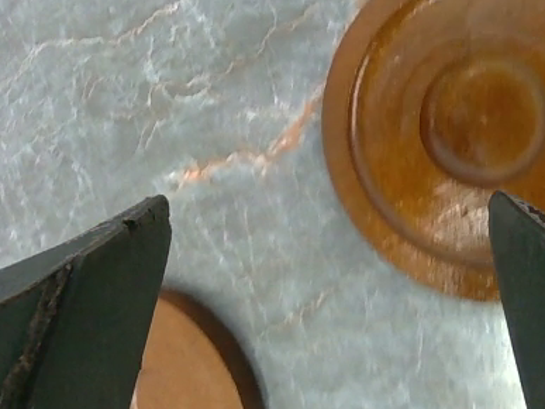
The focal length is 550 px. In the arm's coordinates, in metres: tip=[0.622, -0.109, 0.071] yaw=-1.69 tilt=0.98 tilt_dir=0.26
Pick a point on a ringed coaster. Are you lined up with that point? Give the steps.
Ringed coaster: at (506, 66)
Going straight down, the gripper lands at: (384, 200)
Offset right in the image ≈ 0.039 m
Offset up in the image ≈ 0.042 m
Image right, in the arm's axes = (cos(yaw), sin(yaw)) = (cos(-1.69), sin(-1.69)) = (-0.119, -0.993)
Image up, in the arm's axes = (-sin(yaw), cos(yaw)) = (0.993, -0.119)
Move = offset right × image right + offset up × image up = 0.039 × (-0.119, -0.993) + 0.042 × (0.993, -0.119) = (0.037, -0.044) m
Target = tip + move = (0.622, -0.109) + (0.037, -0.044) = (0.659, -0.153) m
Distance to move = √(0.037² + (-0.044)²) = 0.057 m
Lined up (within 0.02 m)? 0.057 ≥ 0.02, so no
